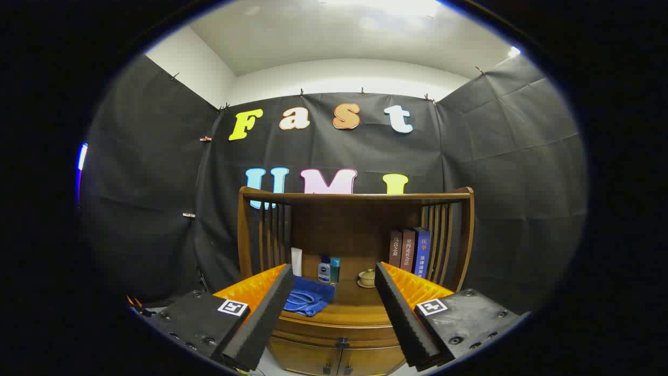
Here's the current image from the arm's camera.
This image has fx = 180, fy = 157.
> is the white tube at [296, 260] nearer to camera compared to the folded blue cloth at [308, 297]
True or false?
False
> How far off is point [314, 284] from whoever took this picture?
0.472 metres
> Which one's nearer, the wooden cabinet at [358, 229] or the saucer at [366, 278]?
The saucer
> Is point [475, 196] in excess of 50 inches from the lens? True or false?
False
